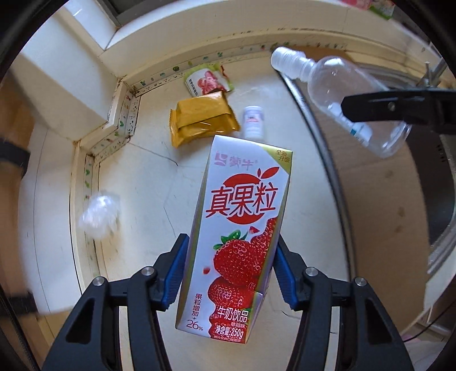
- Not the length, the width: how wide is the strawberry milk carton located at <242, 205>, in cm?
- Approx. 5.0 cm.
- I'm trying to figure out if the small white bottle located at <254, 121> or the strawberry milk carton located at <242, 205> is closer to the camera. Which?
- The strawberry milk carton.
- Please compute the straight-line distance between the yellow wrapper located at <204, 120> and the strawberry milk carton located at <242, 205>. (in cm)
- Approx. 13.2 cm.
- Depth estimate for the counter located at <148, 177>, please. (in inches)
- Approx. 8.5 in.
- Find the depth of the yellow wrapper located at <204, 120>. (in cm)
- Approx. 18.8 cm.
